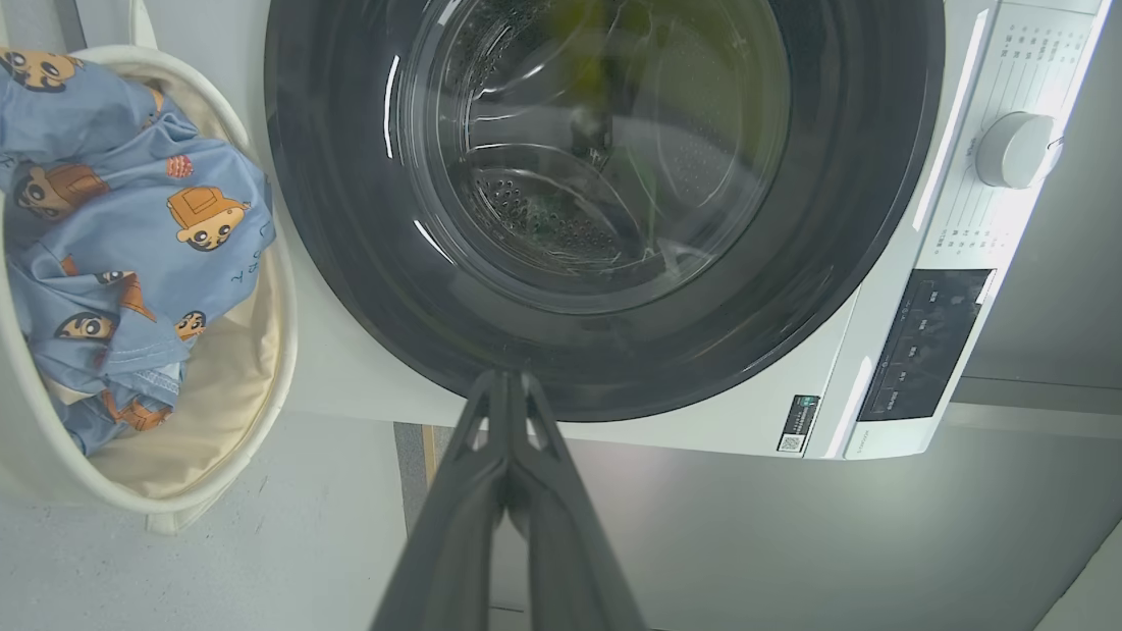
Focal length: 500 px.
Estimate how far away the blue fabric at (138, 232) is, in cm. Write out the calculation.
Real size ~ 20.8 cm
Edges: (98, 65), (178, 394)
Size in pixels = sqrt((178 - 98)**2 + (394 - 65)**2) = 339 px
Distance = focal length * real size / size in pixels = 500 * 20.8 / 339 = 30.7 cm
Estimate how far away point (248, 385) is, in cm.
45.2
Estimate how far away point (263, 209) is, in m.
0.407
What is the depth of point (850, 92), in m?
0.342
